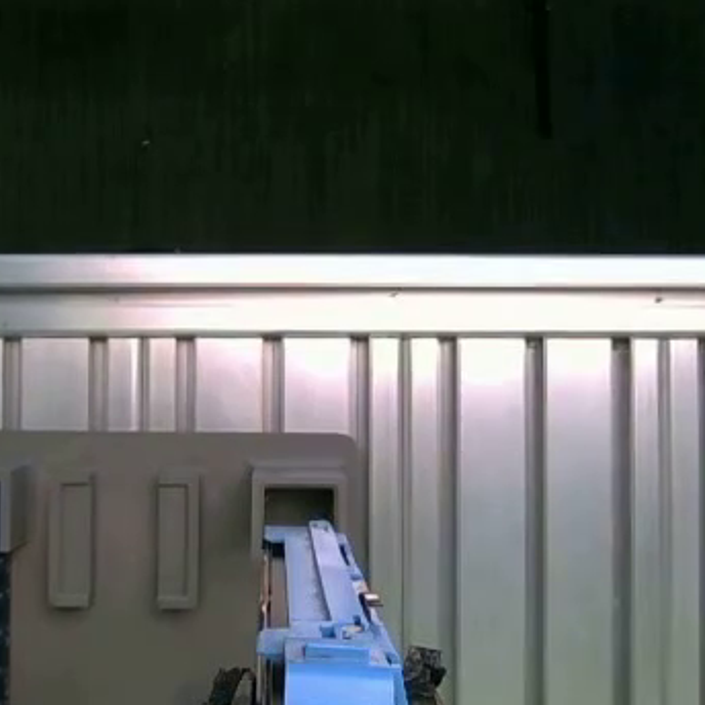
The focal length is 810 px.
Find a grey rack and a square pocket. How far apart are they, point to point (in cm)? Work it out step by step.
Grey rack: pixel (109, 650), depth: about 35.6 cm
Square pocket: pixel (306, 503), depth: about 35.5 cm
Gap across the image: about 10.9 cm
Depth gap = 35.6 - 35.5 = 0.1 cm
Distance = sqrt(gap across the image^2 + depth gap^2) = sqrt(10.9^2 + 0.1^2) = 10.9 cm
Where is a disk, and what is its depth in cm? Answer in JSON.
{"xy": [320, 603], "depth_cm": 18.0}
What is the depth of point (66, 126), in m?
1.19
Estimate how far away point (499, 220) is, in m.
1.18
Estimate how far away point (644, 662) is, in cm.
36.6
